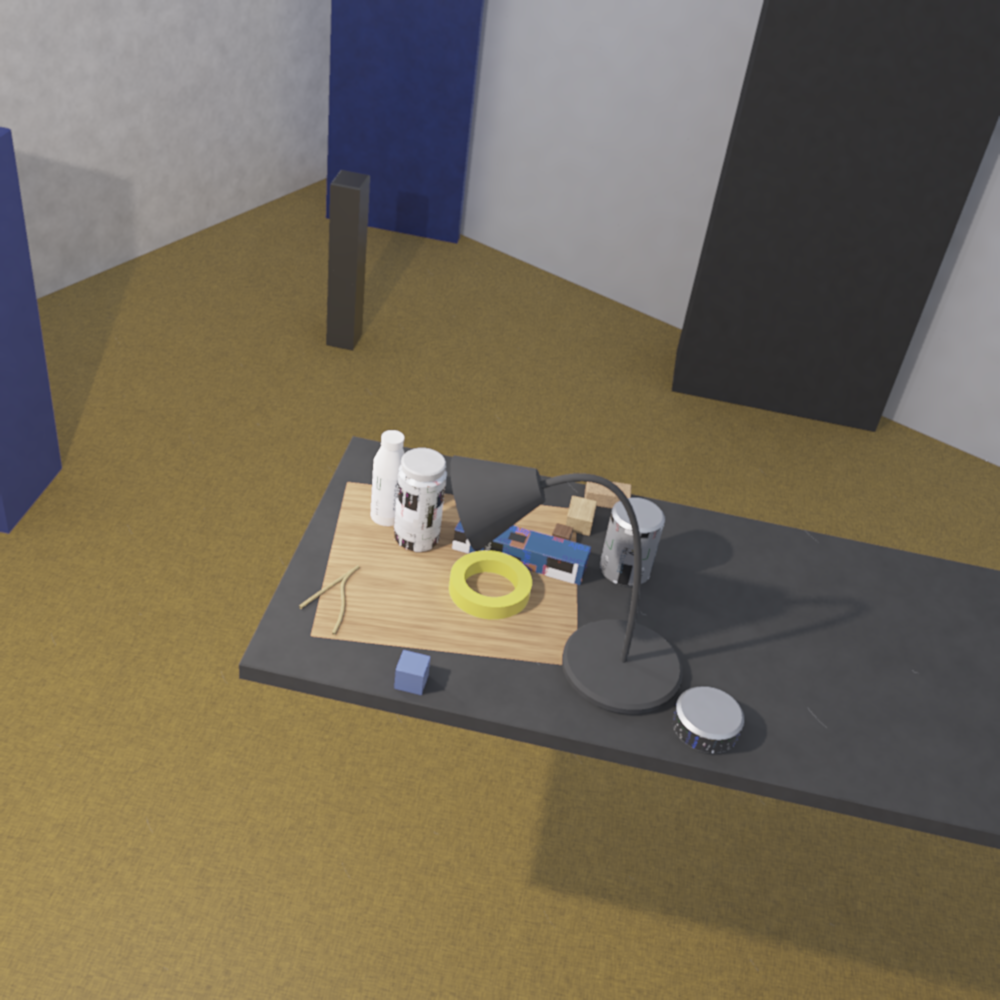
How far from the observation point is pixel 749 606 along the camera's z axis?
65.72 inches

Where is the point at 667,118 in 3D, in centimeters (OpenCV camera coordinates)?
(52.9, -120.4, 369.0)

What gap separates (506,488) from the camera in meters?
1.319

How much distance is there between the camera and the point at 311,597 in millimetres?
1574

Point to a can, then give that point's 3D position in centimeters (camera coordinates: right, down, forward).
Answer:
(708,720), at (25.8, 27.3, 144.6)

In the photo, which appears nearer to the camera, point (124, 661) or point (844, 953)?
point (844, 953)

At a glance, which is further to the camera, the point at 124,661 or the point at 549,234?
the point at 549,234

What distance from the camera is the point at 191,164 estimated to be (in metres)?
3.999

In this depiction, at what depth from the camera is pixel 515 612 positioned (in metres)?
1.597

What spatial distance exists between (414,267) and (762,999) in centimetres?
276.8

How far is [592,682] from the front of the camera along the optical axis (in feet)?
4.907

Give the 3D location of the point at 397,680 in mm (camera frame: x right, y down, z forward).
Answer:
(-128, 226, 1462)

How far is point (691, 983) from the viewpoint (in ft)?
7.074

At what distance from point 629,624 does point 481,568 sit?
26.1cm

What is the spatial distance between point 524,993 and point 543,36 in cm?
294.0

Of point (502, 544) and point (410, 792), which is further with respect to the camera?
point (410, 792)

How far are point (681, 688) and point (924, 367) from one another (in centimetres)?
241.1

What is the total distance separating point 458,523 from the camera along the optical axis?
1.677 m
